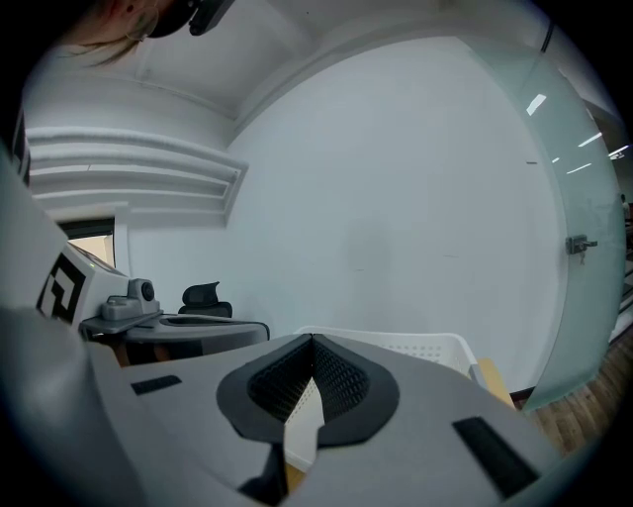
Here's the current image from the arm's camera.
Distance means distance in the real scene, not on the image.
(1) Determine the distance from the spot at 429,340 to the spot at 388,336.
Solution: 0.085m
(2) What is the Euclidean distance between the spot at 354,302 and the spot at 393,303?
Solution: 0.208m
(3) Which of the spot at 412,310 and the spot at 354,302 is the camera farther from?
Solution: The spot at 354,302
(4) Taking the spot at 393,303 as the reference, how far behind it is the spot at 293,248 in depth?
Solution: 0.284m
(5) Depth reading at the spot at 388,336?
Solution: 0.276m
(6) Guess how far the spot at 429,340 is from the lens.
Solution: 0.229m
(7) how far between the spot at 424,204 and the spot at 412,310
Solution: 0.511m
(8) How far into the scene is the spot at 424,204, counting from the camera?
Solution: 0.574m
